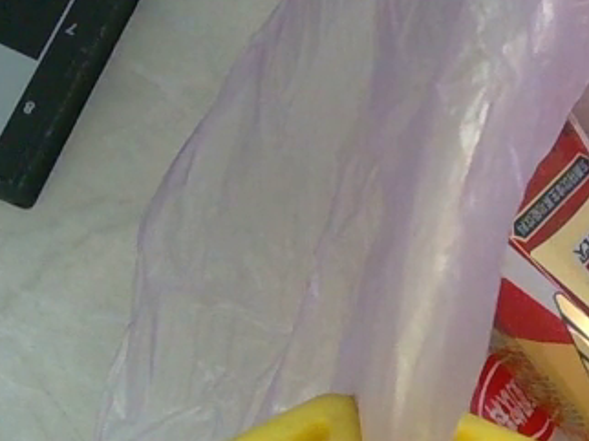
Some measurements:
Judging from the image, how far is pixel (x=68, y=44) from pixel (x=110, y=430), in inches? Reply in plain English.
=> Looks like 7.0 inches.
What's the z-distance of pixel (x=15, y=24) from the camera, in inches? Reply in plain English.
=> Somewhere near 12.5 inches.
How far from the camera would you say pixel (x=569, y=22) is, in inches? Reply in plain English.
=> It's 3.2 inches away.
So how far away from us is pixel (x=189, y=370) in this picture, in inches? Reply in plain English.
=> Around 13.2 inches.
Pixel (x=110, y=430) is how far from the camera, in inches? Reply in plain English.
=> Depth: 13.8 inches.
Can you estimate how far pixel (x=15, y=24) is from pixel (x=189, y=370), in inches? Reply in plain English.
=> They're about 6.7 inches apart.
